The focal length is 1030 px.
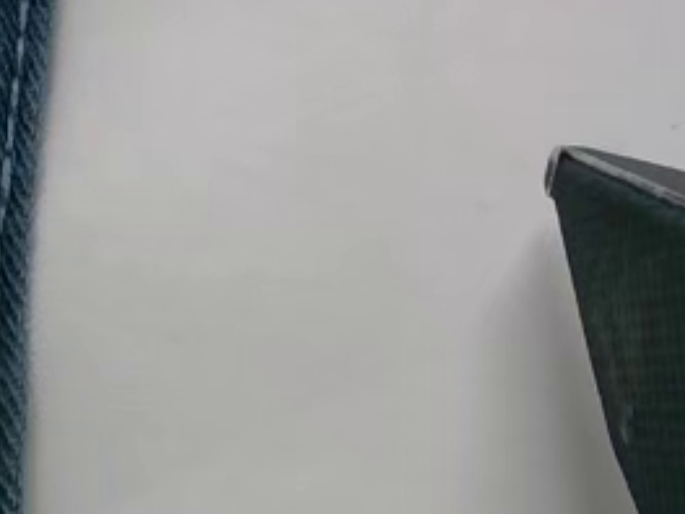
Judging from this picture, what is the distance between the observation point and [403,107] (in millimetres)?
114

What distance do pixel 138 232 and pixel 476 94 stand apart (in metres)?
0.04

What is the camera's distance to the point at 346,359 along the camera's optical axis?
10.2cm

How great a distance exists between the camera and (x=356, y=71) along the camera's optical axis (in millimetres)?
114

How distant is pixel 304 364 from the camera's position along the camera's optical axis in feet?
0.33

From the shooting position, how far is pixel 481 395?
0.10 meters

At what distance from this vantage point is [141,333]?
0.10 meters

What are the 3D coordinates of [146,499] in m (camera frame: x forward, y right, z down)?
(0.092, -0.017, 0.021)

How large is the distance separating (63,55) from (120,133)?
0.01m

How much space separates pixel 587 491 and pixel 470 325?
0.062ft

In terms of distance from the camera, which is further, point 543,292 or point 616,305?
point 543,292

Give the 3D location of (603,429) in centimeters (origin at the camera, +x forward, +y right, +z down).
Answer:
(10.8, 2.5, 1.7)

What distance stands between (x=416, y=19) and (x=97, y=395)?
0.06 m

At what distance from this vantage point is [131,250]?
0.10 m

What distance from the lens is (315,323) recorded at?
102mm

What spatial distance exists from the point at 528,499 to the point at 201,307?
0.117ft

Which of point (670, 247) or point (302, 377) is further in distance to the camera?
point (302, 377)

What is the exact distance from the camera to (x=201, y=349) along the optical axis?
0.10 m

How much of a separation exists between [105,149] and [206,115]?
1.1cm

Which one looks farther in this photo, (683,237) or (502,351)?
(502,351)

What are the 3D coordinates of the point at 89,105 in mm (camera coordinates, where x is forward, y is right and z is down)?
(103, -26, -16)
